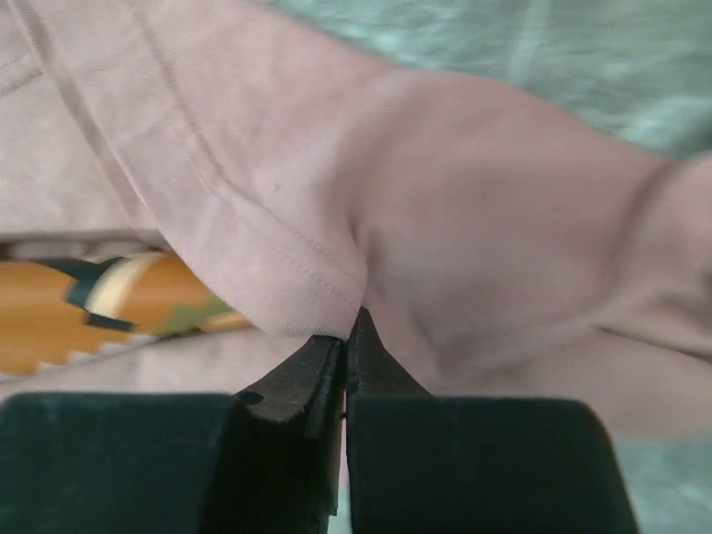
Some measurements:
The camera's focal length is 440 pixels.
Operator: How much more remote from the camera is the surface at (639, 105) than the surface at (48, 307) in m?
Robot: 0.063 metres
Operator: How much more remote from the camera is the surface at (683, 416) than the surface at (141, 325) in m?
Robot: 0.043 metres
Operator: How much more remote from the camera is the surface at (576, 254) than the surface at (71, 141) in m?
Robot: 0.024 metres
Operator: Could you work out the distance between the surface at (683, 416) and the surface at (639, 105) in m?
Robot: 0.133 metres
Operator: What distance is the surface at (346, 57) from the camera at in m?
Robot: 0.162 metres
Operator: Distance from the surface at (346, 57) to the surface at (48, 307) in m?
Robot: 0.129 metres
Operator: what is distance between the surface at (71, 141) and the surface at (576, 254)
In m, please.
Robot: 0.193 metres
